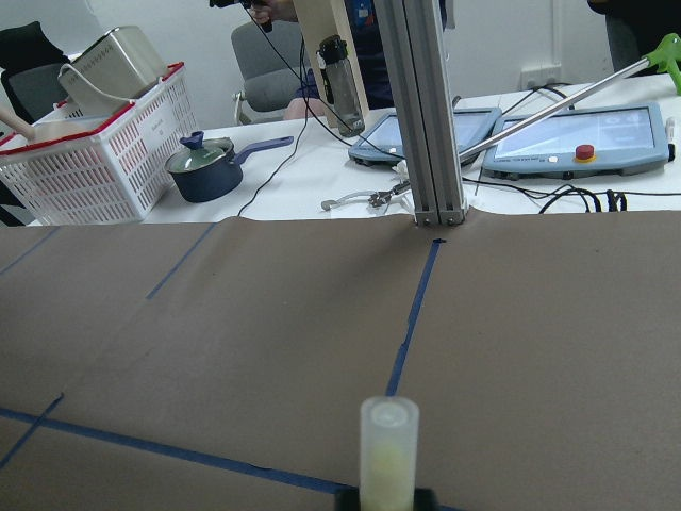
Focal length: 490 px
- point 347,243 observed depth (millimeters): 698
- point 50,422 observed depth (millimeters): 560
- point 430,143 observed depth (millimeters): 595
